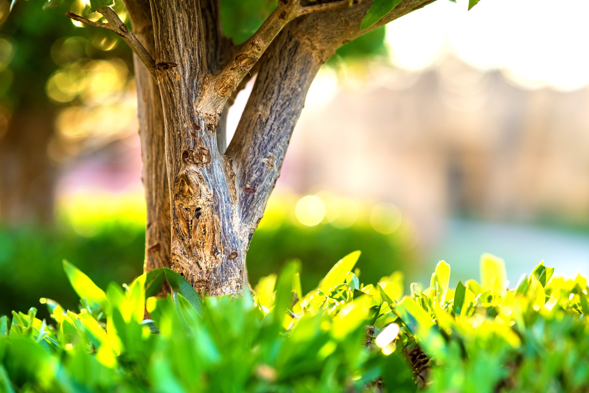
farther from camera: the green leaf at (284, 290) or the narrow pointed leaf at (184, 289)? Farther: the narrow pointed leaf
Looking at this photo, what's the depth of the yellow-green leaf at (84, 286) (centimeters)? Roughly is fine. About 68 centimeters.
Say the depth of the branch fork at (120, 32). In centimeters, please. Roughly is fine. Maybe 65 centimeters.
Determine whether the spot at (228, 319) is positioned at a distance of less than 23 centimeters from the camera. No.
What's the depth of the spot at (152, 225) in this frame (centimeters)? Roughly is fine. I'd estimate 81 centimeters.
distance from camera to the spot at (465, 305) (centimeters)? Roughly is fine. Looks like 68 centimeters.
